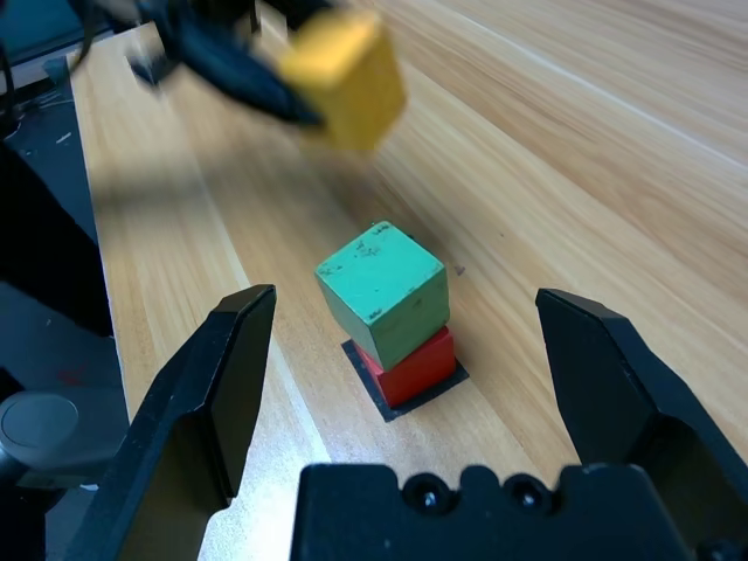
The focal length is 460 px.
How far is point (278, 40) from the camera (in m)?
0.526
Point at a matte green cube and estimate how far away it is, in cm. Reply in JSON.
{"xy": [382, 285], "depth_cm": 18.9}
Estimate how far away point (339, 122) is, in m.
0.196
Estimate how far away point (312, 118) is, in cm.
19.9
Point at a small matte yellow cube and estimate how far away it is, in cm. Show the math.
Position in the image: (339, 64)
Endpoints: (310, 105), (393, 51)
Apparent span = sqrt((393 - 310)**2 + (105 - 51)**2) = 99 px
Physical span ~ 4.2 cm
Distance from the camera = focal length * physical span / apparent span = 460 * 4.2 / 99 = 19.5 cm
